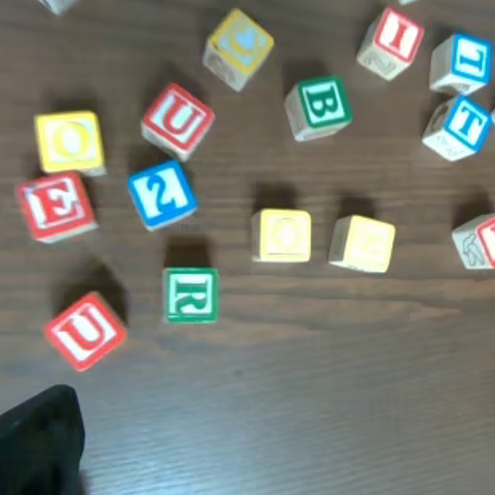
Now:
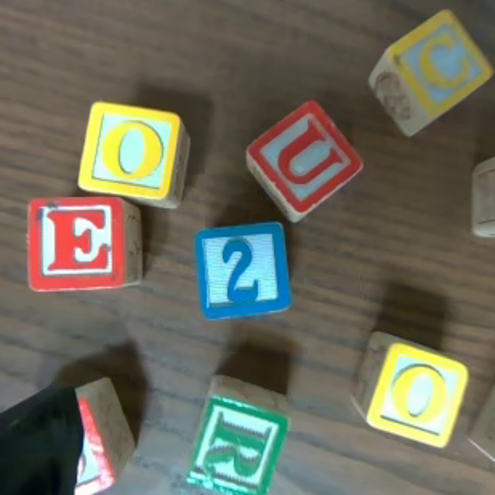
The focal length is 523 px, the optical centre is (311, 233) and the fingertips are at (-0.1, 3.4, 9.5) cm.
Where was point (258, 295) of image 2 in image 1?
[176, 205]
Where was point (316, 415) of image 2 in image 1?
[233, 274]
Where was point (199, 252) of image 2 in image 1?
[132, 189]
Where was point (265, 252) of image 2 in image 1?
[172, 179]
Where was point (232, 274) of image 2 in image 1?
[157, 197]
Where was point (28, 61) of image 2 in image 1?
out of view
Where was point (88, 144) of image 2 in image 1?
[42, 143]
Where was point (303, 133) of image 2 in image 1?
[173, 103]
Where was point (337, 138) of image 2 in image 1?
[193, 101]
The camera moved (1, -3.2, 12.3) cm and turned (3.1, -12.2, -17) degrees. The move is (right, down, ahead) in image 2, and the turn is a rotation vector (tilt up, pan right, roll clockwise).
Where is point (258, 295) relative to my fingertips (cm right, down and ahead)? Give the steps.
Same point in image 1: (176, 205)
Lens distortion: small
Without the rotation = (176, 205) rotated by (-3.1, 12.2, 17) degrees = (298, 213)
Shift in y = 213 - 295 = -82 px
Pixels from centre = 213 - 233 = -20 px
Depth = (focal length * move down - pixels from centre * move ahead) / shift = (523 * (-3.2) - (-20) * 12.3) / (-82) = (-1673.6 - (-246)) / (-82) = -1427.6 / (-82) = 17.4 cm
Right of the camera = (x - centre x) * depth / focal length = (258 - 311) * 17.4 / 523 = -1.8 cm
Down from the camera = (y - centre y) * depth / focal length = (295 - 233) * 17.4 / 523 = 2.1 cm
From the fingertips = (right, down, depth) - fingertips = (-1.8, 2.1, 17.4) - (-0.1, 3.4, 9.5) = (-1.7, -1.3, 7.9) cm
Between the fingers? no
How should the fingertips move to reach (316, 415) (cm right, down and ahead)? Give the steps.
Same point in image 1: (233, 274)
Lens distortion: small
Without the rotation = (233, 274) rotated by (-3.1, 12.2, 17) degrees = (331, 294)
Shift in y = 294 - 415 = -121 px
Pixels from centre = 294 - 233 = 61 px
Depth = (focal length * move down - pixels from centre * move ahead) / shift = (523 * (-3.2) - 61 * 12.3) / (-121) = (-1673.6 - 750.3) / (-121) = -2423.9 / (-121) = 20.0 cm
Right of the camera = (x - centre x) * depth / focal length = (316 - 311) * 20.0 / 523 = 0.2 cm
Down from the camera = (y - centre y) * depth / focal length = (415 - 233) * 20.0 / 523 = 7.0 cm
From the fingertips = (right, down, depth) - fingertips = (0.2, 7.0, 20.0) - (-0.1, 3.4, 9.5) = (0.3, 3.6, 10.5) cm
Between the fingers? no
